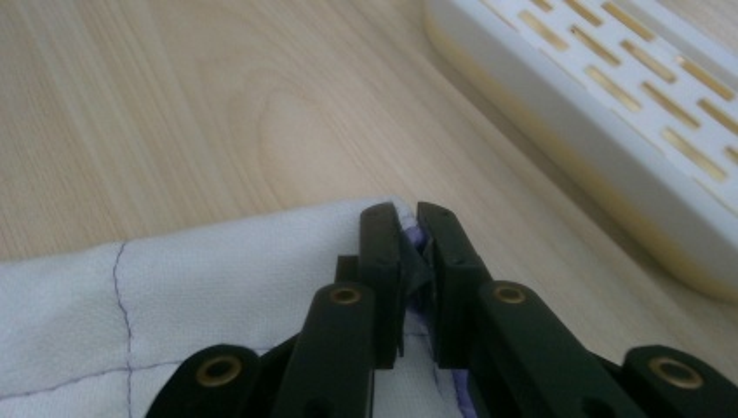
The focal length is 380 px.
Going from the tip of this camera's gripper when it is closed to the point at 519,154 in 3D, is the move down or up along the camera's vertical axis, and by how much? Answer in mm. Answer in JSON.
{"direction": "up", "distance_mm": 26}

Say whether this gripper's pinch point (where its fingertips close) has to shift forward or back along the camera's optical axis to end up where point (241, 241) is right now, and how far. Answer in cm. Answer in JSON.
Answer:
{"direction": "back", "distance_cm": 1.7}

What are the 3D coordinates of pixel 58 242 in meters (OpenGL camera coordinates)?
(-0.104, -0.012, -0.127)

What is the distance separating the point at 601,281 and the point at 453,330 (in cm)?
7.1

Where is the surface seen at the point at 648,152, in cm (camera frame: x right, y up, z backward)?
(7.7, 1.6, -10.3)

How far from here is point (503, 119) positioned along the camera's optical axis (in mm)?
136

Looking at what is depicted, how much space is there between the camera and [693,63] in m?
0.128

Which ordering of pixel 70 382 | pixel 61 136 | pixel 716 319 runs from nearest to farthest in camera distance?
pixel 70 382 < pixel 716 319 < pixel 61 136

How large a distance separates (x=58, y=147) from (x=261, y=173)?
79 millimetres

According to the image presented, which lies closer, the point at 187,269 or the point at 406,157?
the point at 187,269

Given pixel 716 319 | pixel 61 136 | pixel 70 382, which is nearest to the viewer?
pixel 70 382

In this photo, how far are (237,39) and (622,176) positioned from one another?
14.7 centimetres

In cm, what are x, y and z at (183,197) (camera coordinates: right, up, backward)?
(-6.4, 0.4, -13.1)

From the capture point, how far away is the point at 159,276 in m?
0.091

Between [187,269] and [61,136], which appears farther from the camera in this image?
[61,136]

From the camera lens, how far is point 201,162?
0.135 meters

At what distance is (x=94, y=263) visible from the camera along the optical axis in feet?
0.305

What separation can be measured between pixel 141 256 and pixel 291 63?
9.2cm

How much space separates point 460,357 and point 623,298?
7.3 cm

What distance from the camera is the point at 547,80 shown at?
0.113 metres

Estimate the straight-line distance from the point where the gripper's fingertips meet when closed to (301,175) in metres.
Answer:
0.042

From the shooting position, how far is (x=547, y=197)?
4.98 inches

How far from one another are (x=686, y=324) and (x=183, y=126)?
17.8 cm

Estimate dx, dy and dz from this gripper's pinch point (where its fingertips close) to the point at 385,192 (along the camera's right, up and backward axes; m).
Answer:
(-0.003, 0.012, -0.017)

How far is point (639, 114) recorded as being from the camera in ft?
0.401

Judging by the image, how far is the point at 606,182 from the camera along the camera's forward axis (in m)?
0.115
